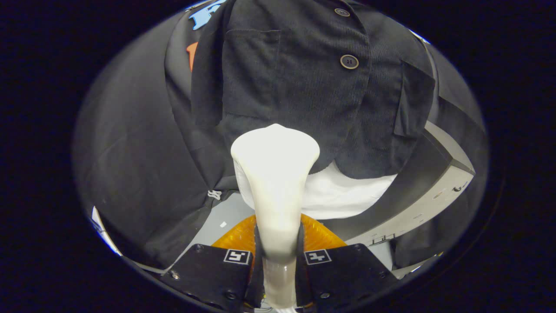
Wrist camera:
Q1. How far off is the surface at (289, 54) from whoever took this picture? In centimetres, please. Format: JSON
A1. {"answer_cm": 12.1}

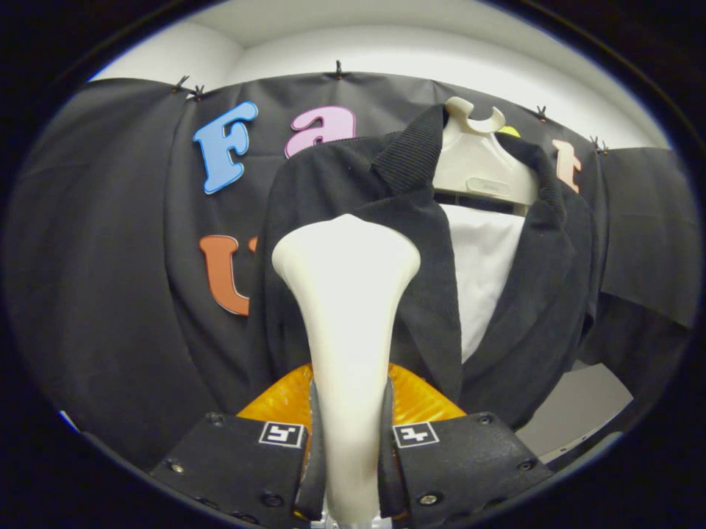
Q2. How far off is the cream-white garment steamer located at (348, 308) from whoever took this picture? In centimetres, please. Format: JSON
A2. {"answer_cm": 11.9}

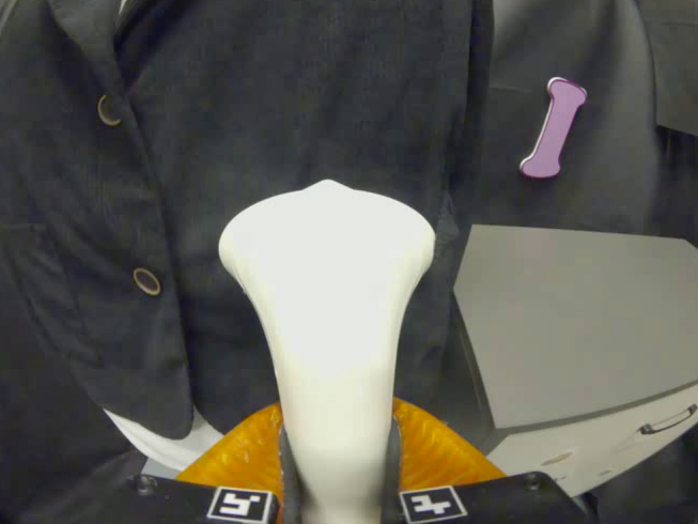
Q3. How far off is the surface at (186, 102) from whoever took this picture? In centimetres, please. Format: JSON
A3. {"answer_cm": 14.9}

